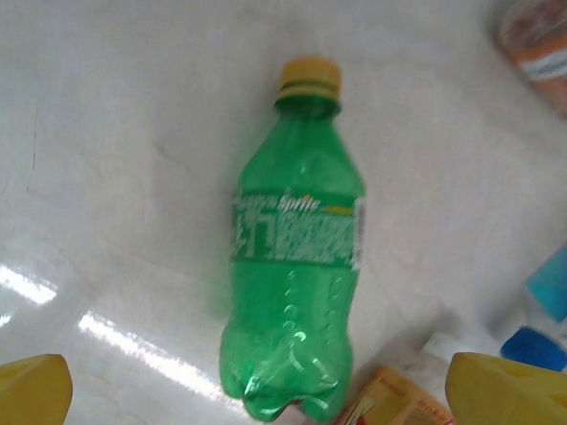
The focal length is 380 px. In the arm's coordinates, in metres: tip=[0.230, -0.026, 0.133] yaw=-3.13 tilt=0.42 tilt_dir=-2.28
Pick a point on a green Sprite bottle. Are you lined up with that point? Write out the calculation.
Green Sprite bottle: at (294, 278)
Going straight down, the gripper lands at: (195, 267)
Offset right in the picture ~ 0.032 m
Offset up in the picture ~ 0.007 m (measured parallel to the ground, though from here the point appears below the landing spot)
Picture right, in the arm's axes = (cos(yaw), sin(yaw)) = (cos(-3.13), sin(-3.13)) = (-1.000, -0.012)
Picture up, in the arm's axes = (-sin(yaw), cos(yaw)) = (0.012, -1.000)
Move = offset right * picture right + offset up * picture up = 0.032 * (-1.000, -0.012) + 0.007 * (0.012, -1.000) = (-0.032, -0.007) m
Goal = tip + move = (0.230, -0.026) + (-0.032, -0.007) = (0.198, -0.033) m
Distance to move = sqrt((-0.032)**2 + (-0.007)**2) = 0.033 m
Lined up (within 0.02 m)? 0.033 >= 0.02, so no
